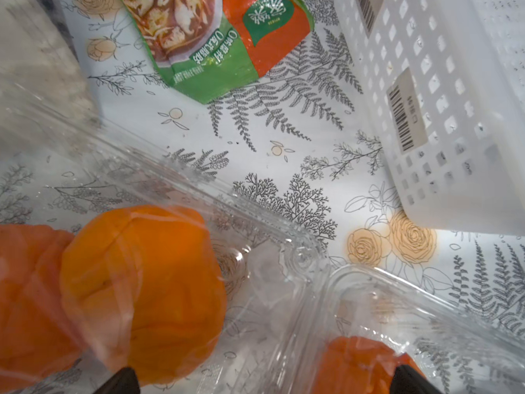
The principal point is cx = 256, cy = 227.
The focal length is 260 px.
Prompt: Quick one: the barcode sticker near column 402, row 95 relative to the gripper fingertips, in centimetres, axes x right, y down, z forward?
Response: (8.1, -12.3, 5.6)

